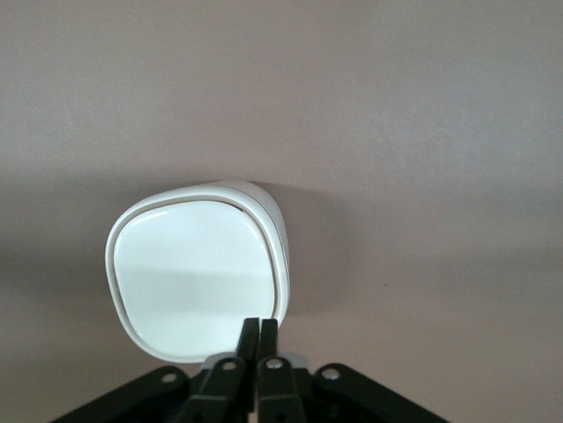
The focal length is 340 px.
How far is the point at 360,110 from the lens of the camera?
13.28 inches

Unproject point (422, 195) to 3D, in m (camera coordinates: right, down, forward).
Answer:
(0.142, -0.017, 0.351)

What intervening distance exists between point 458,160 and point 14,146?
468 mm

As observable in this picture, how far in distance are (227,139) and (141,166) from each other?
9.7 centimetres

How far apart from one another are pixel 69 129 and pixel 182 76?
0.135 m

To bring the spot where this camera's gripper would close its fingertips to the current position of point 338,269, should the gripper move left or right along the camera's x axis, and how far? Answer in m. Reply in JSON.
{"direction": "right", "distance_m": 0.067}

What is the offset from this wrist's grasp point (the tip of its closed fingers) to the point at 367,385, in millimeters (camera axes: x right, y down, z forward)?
(33, -4, -58)

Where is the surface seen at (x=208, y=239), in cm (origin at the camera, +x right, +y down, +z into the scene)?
(-5.4, 1.9, 23.9)

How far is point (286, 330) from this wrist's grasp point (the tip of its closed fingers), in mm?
246

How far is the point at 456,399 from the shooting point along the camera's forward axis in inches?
15.55

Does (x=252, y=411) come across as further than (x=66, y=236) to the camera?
No

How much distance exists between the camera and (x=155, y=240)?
0.240m

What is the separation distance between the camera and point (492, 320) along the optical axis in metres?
0.374

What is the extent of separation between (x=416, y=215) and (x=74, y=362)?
437 mm

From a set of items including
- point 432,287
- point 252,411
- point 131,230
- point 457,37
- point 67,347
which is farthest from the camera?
point 67,347

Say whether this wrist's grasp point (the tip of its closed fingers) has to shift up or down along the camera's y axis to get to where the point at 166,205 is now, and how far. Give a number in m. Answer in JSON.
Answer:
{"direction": "up", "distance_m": 0.058}

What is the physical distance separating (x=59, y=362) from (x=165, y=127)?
12.47 inches

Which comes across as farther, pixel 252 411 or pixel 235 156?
pixel 235 156

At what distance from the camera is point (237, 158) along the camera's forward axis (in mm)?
352

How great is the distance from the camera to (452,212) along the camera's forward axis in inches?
13.89

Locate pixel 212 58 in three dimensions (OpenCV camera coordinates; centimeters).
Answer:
(-7.2, -15.2, 33.4)

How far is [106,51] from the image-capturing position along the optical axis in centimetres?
33.7

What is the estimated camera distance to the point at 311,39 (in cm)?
32.7

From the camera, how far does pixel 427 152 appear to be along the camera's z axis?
34.2 cm

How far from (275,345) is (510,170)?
1.086 ft

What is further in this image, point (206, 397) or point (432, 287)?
point (432, 287)

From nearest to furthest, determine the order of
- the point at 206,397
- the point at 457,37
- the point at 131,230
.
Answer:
the point at 206,397, the point at 131,230, the point at 457,37
